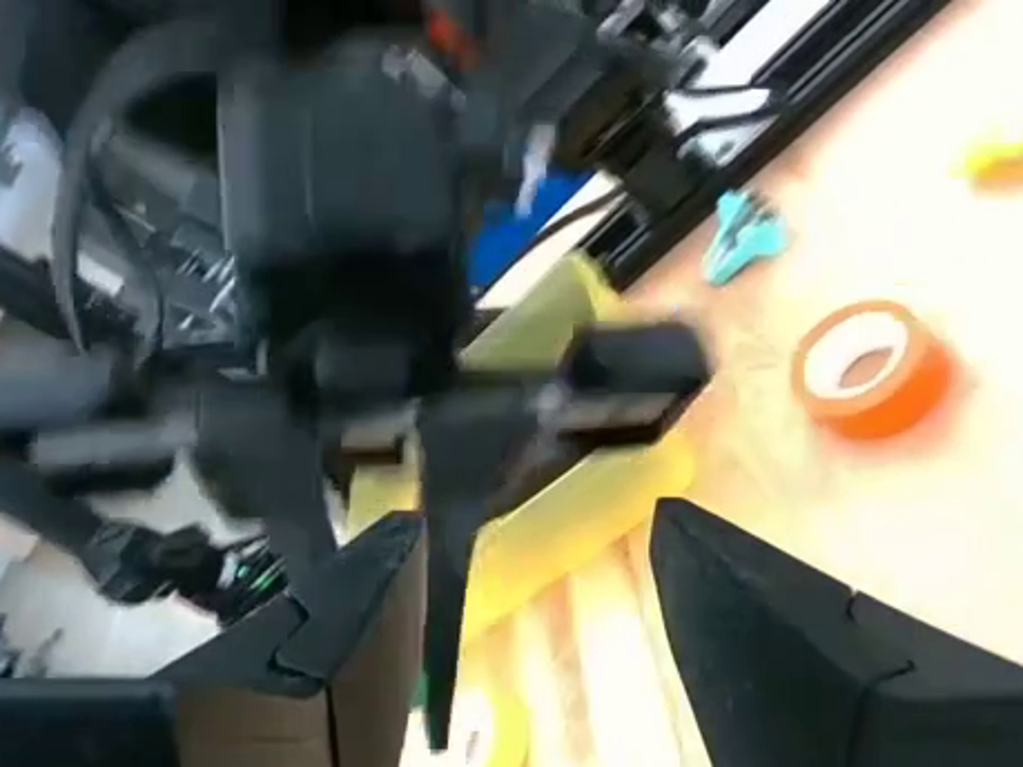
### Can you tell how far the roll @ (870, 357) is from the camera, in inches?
roughly 12.5 inches

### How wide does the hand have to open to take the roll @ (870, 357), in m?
roughly 0.057 metres

